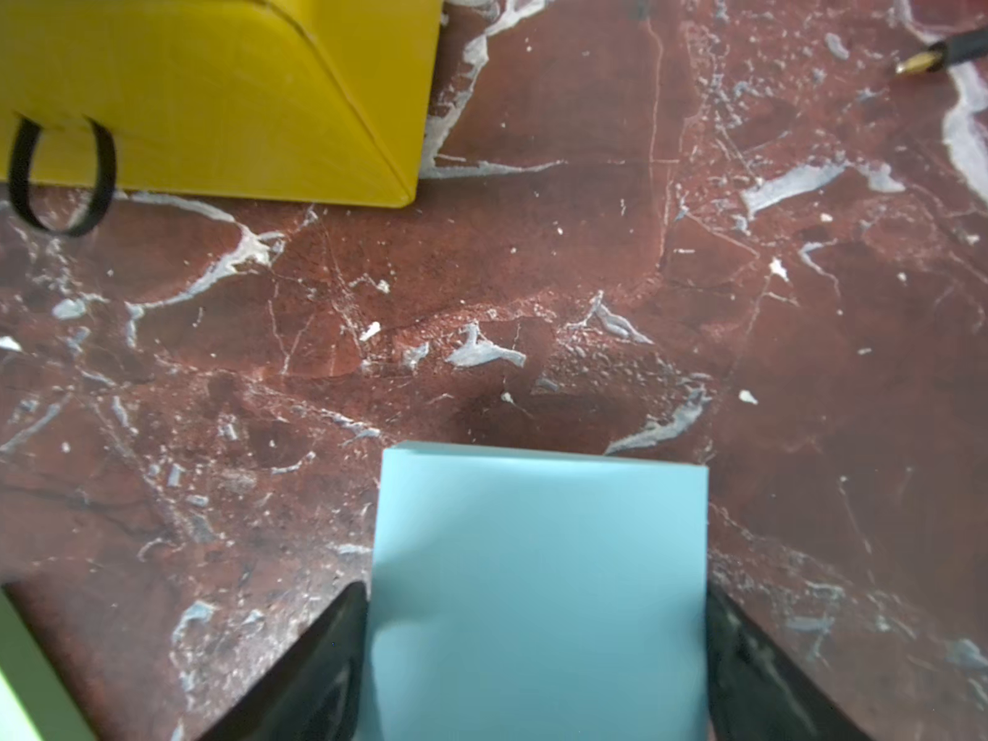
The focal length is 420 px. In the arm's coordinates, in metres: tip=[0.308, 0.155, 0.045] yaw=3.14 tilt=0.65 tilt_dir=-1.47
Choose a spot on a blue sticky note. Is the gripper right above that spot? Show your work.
Blue sticky note: at (541, 575)
Where the gripper would land: (531, 602)
Error right in the image ~ 0.003 m
Error up in the image ~ 0.007 m
Image right, in the arm's axes = (cos(yaw), sin(yaw)) = (cos(3.14), sin(3.14)) = (-1.000, 0.002)
Image up, in the arm's axes = (-sin(yaw), cos(yaw)) = (-0.002, -1.000)
Move = error right * image right + error up * image up = 0.003 * (-1.000, 0.002) + 0.007 * (-0.002, -1.000) = (-0.003, -0.007) m
Goal = tip + move = (0.308, 0.155) + (-0.003, -0.007) = (0.305, 0.148) m
Distance to move = sqrt((-0.003)**2 + (-0.007)**2) = 0.008 m
Lined up (within 0.02 m)? 0.008 < 0.02, so yes
